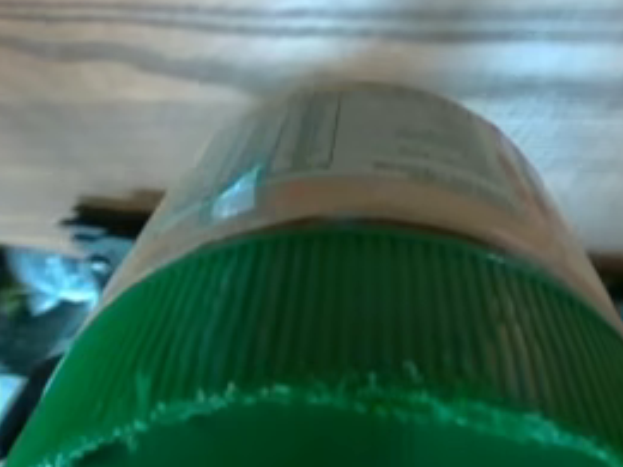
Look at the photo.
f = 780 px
* **the surface at (x=94, y=96) z-depth:** 42.4 cm
* **the surface at (x=413, y=214) z-depth:** 7.3 cm
* **depth of the surface at (x=470, y=274):** 6.6 cm
* **depth at the surface at (x=382, y=10):** 28.8 cm
* **the surface at (x=255, y=68) depth (from camera):** 34.6 cm
* **closer to camera (the surface at (x=329, y=255) vs the surface at (x=588, y=132)):** The surface at (x=329, y=255)
* **estimated 3D distance, the surface at (x=329, y=255) to the surface at (x=94, y=96):** 38.3 cm
* **measured distance the surface at (x=470, y=274) to the surface at (x=588, y=132):** 23.5 cm
